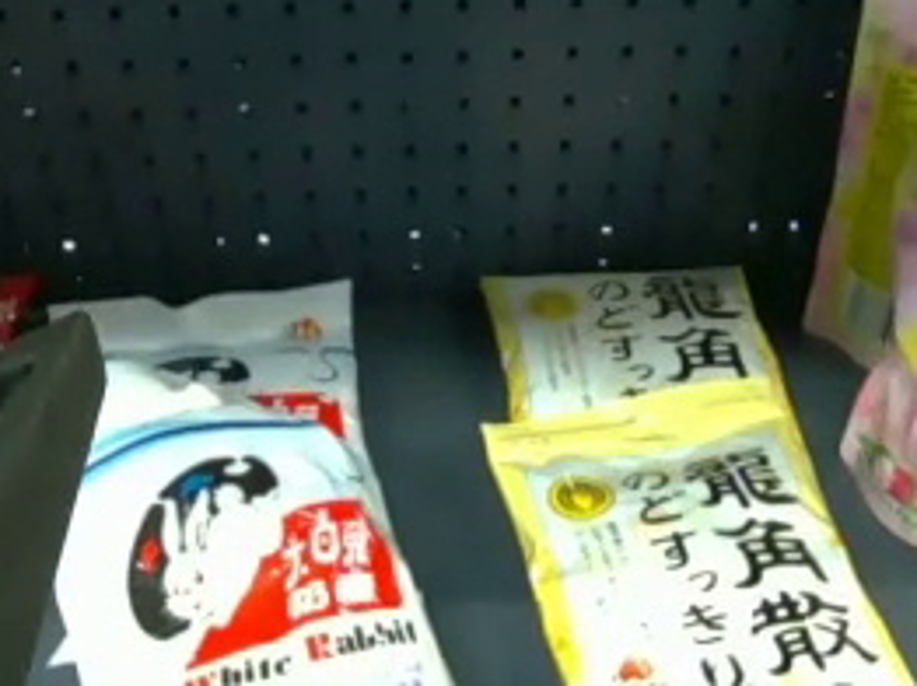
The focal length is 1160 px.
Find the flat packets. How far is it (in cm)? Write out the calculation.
Position in the image: (698, 551)
Endpoints: (553, 652), (852, 564)
Apparent size = sqrt((852 - 553)**2 + (652 - 564)**2) = 312 px
Real size ~ 10.8 cm
Distance from the camera = focal length * real size / apparent size = 1160 * 10.8 / 312 = 40.2 cm
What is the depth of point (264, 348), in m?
0.464
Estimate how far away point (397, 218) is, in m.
0.485
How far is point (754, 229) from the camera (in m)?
0.503
